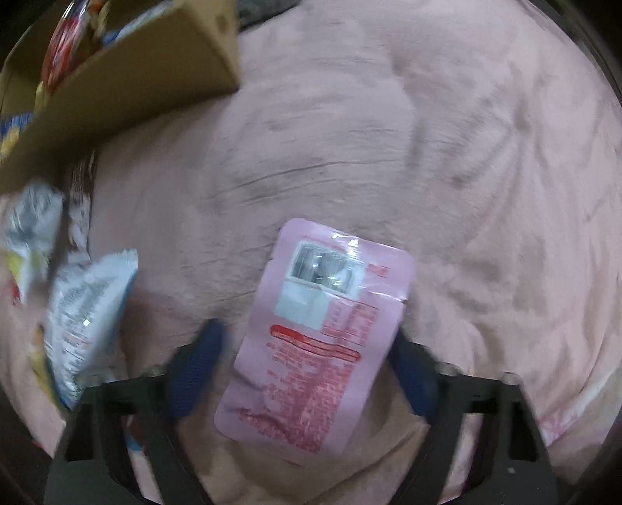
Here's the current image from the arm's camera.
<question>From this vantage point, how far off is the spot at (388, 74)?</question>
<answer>12 cm</answer>
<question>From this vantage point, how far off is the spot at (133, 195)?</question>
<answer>12 cm</answer>
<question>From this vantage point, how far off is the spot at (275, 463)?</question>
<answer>10 cm</answer>
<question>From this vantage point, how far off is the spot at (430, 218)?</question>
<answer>11 cm</answer>
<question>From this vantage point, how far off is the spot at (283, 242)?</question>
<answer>11 cm</answer>
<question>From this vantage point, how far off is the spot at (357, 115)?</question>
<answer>12 cm</answer>
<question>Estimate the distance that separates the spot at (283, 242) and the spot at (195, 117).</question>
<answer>11 cm</answer>
